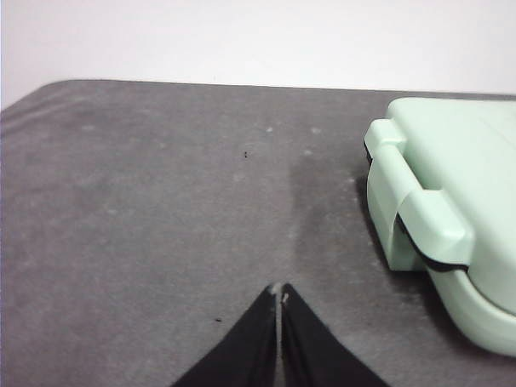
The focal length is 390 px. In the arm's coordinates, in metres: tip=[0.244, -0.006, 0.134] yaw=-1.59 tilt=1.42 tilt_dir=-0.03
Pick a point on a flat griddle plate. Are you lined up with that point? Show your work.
Flat griddle plate: at (477, 213)
Spot straight below the gripper: below the image
Error right in the image ≈ 0.112 m
Error up in the image ≈ 0.096 m
Image right, in the arm's axes = (cos(yaw), sin(yaw)) = (cos(-1.59), sin(-1.59)) = (-0.019, -1.000)
Image up, in the arm's axes = (-sin(yaw), cos(yaw)) = (1.000, -0.019)
Move = error right · image right + error up · image up = 0.112 · (-0.019, -1.000) + 0.096 · (1.000, -0.019) = (0.094, -0.114) m
Target = tip + move = (0.244, -0.006) + (0.094, -0.114) = (0.338, -0.120) m
Length of the move = √(0.094² + (-0.114)²) = 0.148 m
Lined up (within 0.02 m)? 0.148 ≥ 0.02, so no
